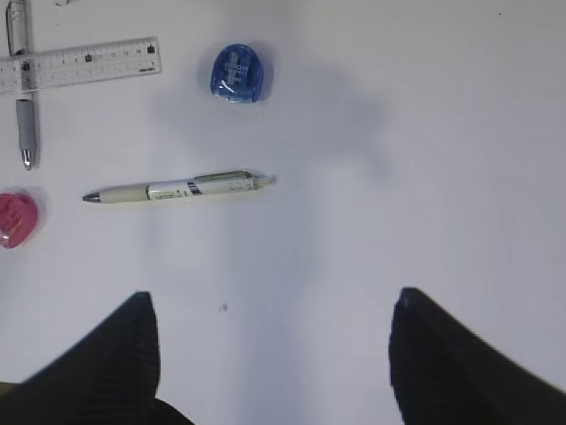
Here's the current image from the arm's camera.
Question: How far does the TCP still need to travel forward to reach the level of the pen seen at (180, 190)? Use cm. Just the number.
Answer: 24.0

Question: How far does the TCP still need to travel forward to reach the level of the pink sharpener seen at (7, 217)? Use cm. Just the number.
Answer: 24.5

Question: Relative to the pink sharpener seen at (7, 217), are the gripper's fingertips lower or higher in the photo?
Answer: lower

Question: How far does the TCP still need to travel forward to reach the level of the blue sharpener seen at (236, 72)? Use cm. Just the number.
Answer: 26.2

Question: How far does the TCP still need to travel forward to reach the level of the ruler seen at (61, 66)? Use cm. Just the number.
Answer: 30.5

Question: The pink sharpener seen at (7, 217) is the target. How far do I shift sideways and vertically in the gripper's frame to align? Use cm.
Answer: 19.9 to the left / 9.4 down

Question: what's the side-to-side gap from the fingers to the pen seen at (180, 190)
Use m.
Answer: 0.064 to the left

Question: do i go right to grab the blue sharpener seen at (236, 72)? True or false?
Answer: false

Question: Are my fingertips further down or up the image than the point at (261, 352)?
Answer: up

